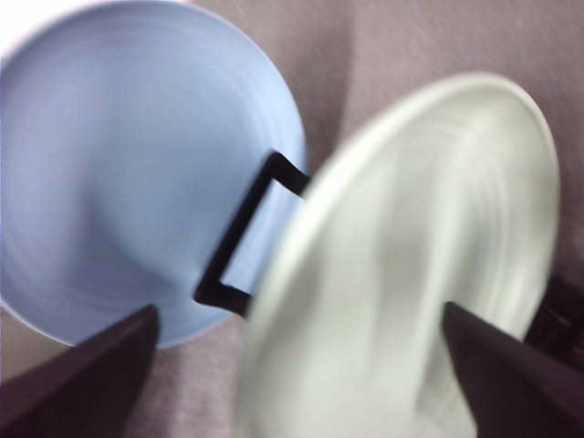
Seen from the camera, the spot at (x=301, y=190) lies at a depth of 29 cm.
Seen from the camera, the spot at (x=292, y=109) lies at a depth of 27 cm.
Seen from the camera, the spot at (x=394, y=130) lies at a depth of 14 cm.
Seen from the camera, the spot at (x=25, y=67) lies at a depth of 18 cm.
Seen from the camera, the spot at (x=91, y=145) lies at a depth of 22 cm.
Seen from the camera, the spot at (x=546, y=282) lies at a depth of 24 cm.
